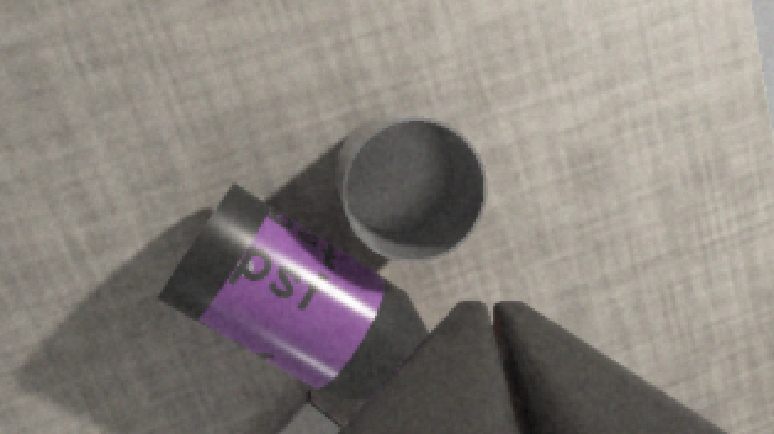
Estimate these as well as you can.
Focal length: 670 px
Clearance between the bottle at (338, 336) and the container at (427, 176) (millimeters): 10
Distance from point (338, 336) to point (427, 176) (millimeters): 75
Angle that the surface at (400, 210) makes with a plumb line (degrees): 90
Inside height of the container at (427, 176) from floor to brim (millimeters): 44
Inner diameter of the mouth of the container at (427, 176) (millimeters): 45
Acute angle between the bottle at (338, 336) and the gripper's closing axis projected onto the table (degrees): 36
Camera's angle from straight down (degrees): 13
